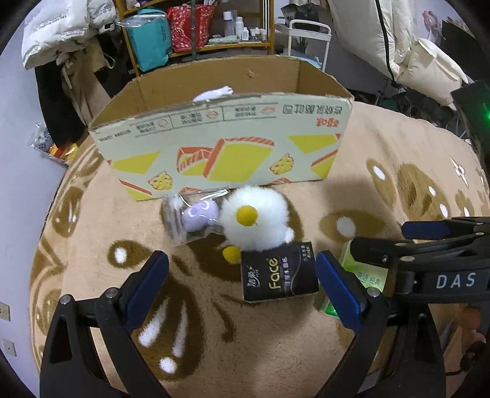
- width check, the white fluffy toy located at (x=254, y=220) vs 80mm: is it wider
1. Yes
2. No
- 2. No
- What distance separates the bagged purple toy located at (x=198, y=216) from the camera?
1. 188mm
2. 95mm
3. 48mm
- 1. 188mm
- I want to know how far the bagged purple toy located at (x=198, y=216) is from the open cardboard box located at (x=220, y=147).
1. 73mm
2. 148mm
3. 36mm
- 1. 73mm
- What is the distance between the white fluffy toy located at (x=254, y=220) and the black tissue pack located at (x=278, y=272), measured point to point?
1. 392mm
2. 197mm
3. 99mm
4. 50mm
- 4. 50mm
